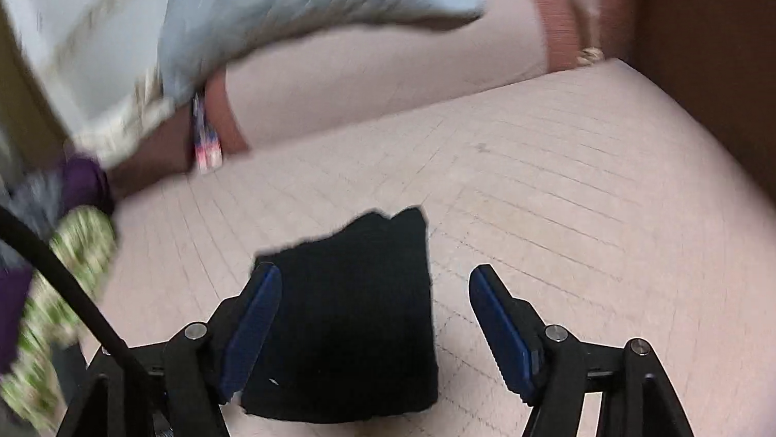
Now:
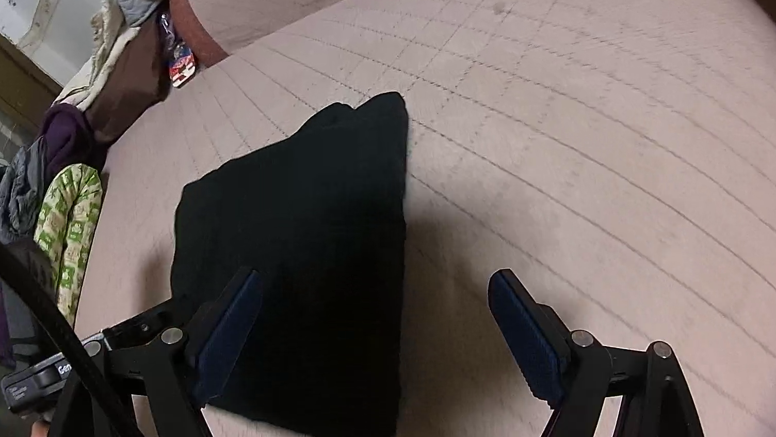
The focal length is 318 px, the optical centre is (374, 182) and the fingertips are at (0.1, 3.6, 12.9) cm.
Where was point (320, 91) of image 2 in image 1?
[353, 199]
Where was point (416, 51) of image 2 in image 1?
[426, 176]
